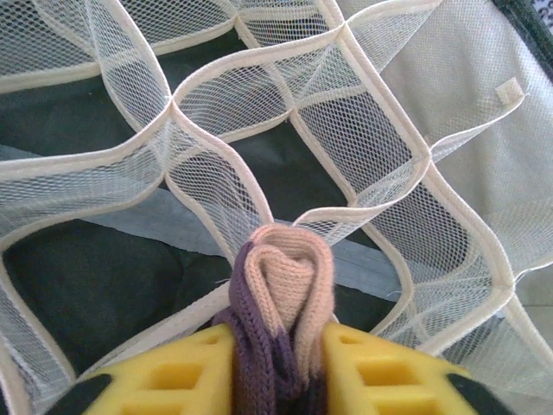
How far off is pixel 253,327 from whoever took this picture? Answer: approx. 78 mm
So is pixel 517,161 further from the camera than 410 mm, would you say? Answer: no
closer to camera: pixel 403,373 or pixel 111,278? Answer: pixel 403,373
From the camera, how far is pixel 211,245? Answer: approx. 184 mm
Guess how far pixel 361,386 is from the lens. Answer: approx. 60 mm
